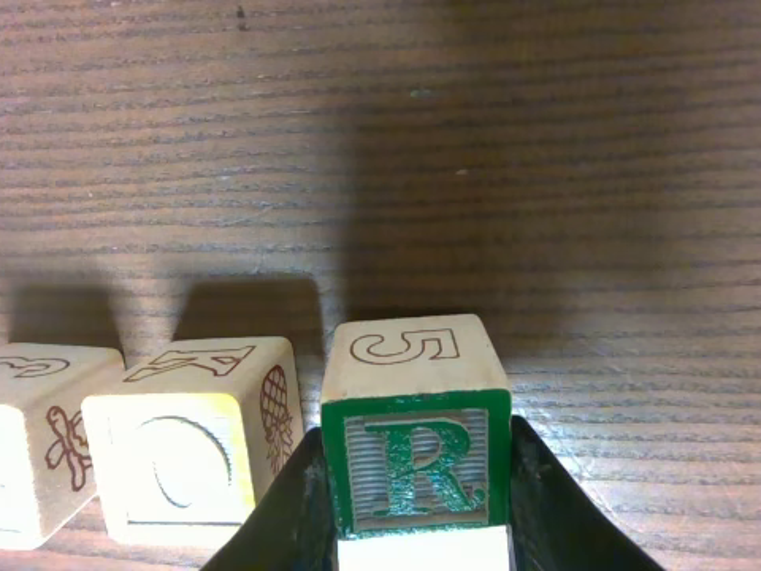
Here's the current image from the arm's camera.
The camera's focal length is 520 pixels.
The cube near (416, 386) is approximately 28 millimetres in width.
